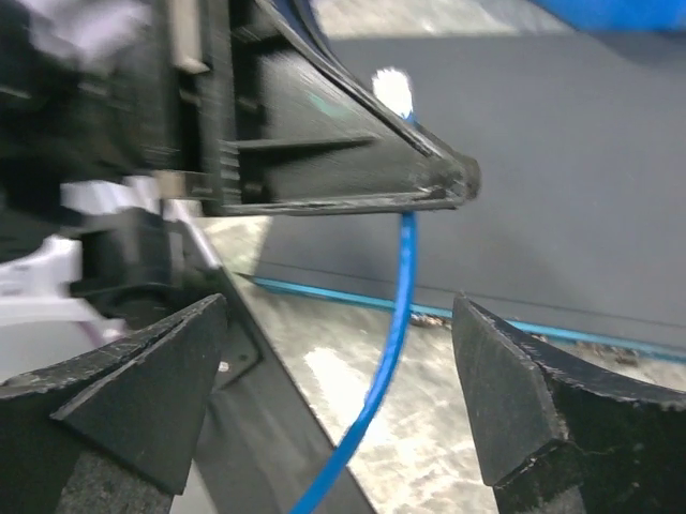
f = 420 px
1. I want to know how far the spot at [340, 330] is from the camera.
approx. 0.402 m
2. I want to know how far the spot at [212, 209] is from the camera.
approx. 0.152 m
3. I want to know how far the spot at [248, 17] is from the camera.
approx. 0.146 m
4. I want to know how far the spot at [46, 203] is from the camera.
approx. 0.207 m
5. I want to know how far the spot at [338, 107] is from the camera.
approx. 0.145 m
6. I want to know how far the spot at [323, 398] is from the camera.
approx. 0.386 m
